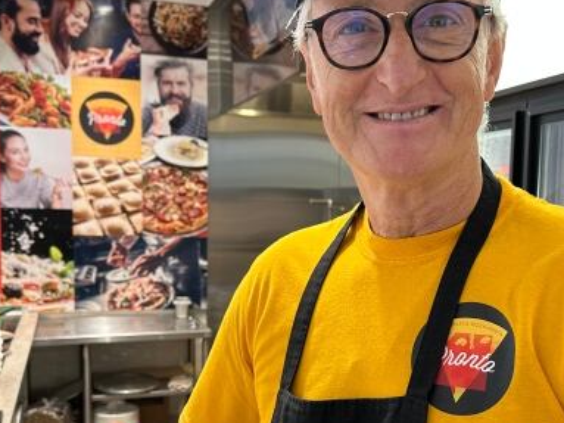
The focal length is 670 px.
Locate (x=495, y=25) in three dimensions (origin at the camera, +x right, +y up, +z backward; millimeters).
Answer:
(325, 282, -1003)

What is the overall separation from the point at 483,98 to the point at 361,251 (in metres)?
0.33

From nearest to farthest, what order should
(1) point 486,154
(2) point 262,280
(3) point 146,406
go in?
(2) point 262,280 → (1) point 486,154 → (3) point 146,406

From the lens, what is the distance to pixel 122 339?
456 centimetres

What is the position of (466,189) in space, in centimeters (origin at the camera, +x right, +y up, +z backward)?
(29, 3, -103)

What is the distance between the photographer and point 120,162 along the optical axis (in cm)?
513

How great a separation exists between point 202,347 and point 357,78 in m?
4.03

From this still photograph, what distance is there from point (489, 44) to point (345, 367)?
540 millimetres

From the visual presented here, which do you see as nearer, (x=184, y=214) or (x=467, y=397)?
(x=467, y=397)

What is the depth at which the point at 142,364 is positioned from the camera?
5.15m

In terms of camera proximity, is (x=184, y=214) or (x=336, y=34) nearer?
(x=336, y=34)

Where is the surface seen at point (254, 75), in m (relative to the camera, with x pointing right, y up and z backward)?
(-0.16, 0.80, -4.00)

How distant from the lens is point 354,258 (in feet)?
3.76

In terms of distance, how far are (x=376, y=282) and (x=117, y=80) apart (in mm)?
4358

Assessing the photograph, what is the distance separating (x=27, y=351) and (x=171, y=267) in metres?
1.83

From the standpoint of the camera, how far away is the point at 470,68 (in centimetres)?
96

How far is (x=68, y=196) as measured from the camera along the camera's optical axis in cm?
505

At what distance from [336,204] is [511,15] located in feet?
8.35

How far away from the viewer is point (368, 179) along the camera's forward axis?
1.09 m

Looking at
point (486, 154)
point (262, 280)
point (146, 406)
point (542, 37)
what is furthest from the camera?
point (146, 406)

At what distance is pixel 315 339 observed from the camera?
1100 mm

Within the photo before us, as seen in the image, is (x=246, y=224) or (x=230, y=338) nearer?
(x=230, y=338)

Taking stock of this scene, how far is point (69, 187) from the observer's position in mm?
5054
